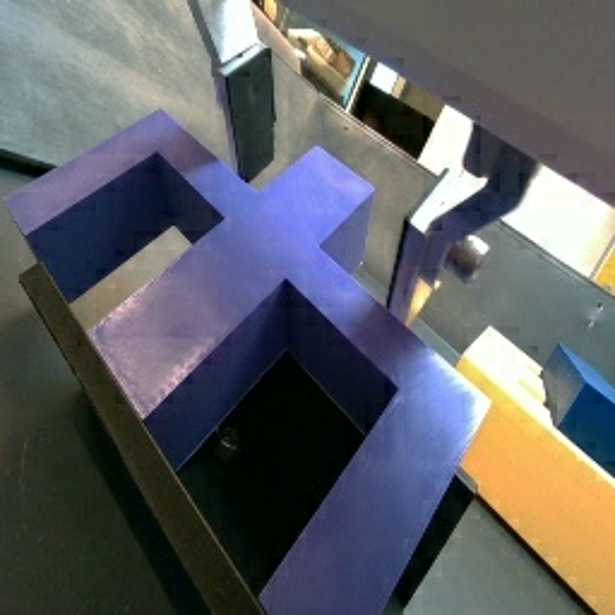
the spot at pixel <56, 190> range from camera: 18.7 cm
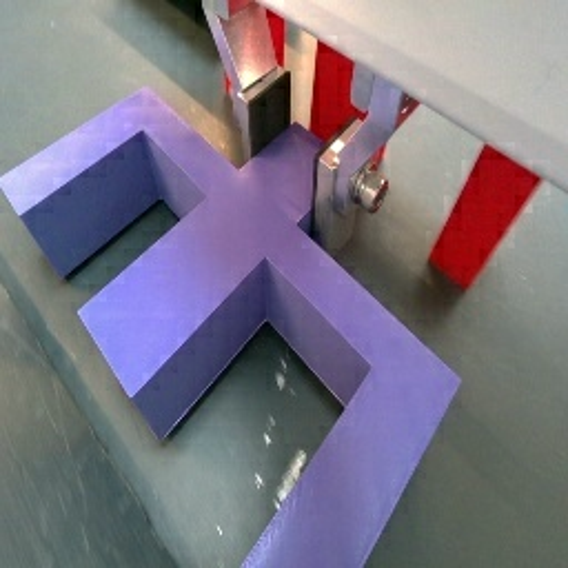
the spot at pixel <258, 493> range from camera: 11.8 cm
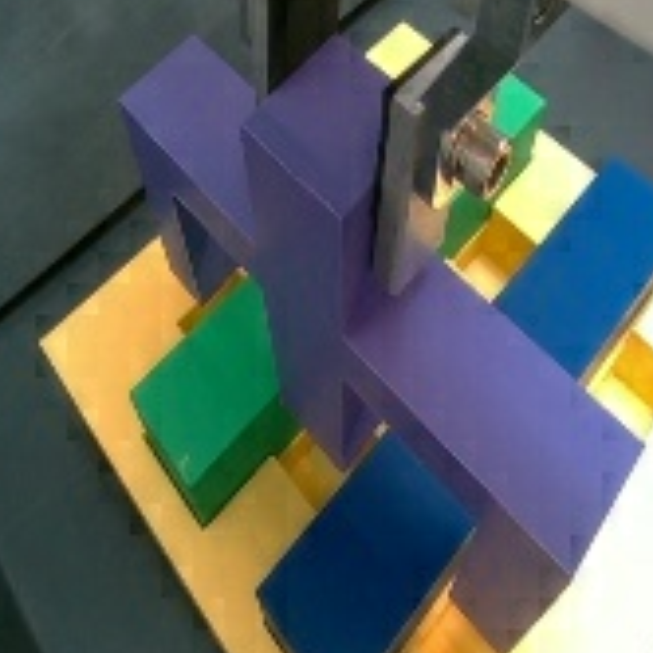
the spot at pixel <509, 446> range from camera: 13.7 cm
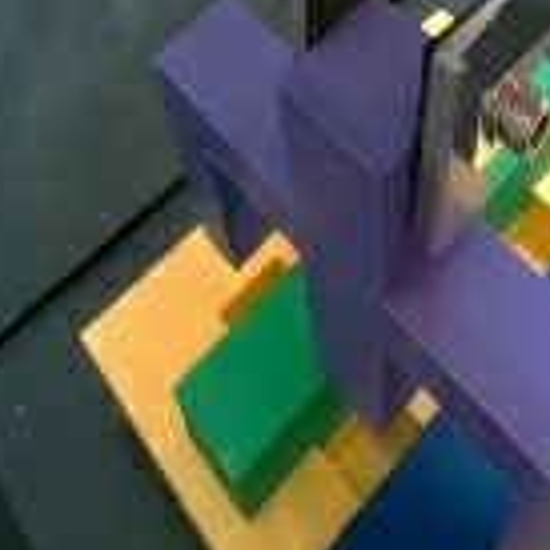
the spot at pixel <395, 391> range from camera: 18.8 cm
